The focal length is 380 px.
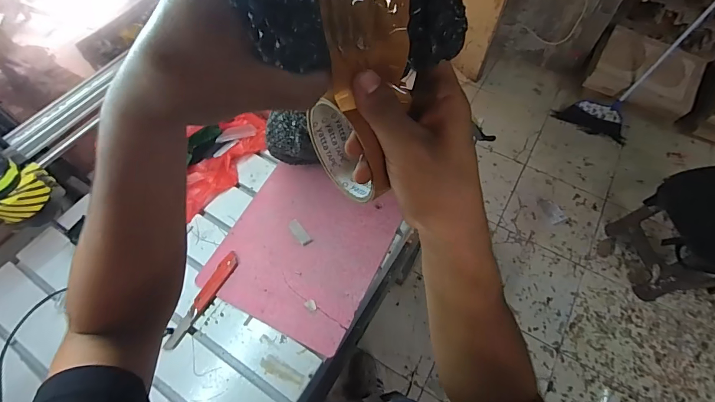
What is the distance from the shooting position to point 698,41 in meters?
1.956

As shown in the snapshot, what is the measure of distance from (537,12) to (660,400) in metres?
1.852

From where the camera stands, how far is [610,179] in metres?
1.840

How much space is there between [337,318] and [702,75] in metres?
2.245

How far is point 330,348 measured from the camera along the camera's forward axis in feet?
2.397

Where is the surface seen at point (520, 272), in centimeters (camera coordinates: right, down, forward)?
(70.0, 30.9, 164.4)

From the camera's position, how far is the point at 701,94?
187.7 cm

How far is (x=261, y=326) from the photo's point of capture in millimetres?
752

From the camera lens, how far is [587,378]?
1.433 meters

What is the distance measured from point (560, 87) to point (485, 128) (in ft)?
1.620

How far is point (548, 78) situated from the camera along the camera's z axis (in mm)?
2154

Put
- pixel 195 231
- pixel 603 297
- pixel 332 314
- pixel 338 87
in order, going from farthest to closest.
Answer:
1. pixel 603 297
2. pixel 195 231
3. pixel 332 314
4. pixel 338 87

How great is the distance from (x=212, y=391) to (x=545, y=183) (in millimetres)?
1721

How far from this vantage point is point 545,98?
6.931ft

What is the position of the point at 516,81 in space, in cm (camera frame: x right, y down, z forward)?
(90.3, -68.5, 216.6)

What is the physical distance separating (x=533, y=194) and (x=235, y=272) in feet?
4.975

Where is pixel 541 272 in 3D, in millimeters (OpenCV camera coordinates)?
(788, 305, 1638)

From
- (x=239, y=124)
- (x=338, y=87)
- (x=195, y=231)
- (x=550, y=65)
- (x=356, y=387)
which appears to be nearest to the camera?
(x=338, y=87)

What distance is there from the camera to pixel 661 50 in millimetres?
2031

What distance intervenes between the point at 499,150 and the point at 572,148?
36.3 cm

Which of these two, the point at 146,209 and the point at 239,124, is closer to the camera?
the point at 146,209

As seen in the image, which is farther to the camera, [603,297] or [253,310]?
[603,297]

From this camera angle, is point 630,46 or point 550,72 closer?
point 630,46
